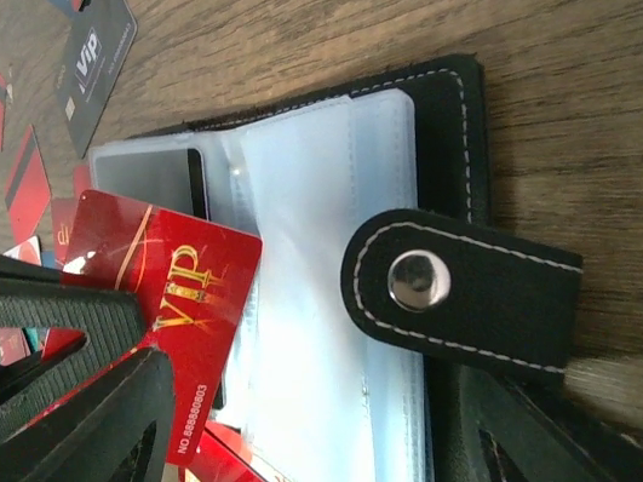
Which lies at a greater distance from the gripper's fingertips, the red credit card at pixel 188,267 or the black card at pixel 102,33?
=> black card
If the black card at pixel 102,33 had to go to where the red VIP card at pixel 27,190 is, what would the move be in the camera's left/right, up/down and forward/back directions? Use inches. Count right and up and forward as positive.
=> (-3.5, -2.7, +3.7)
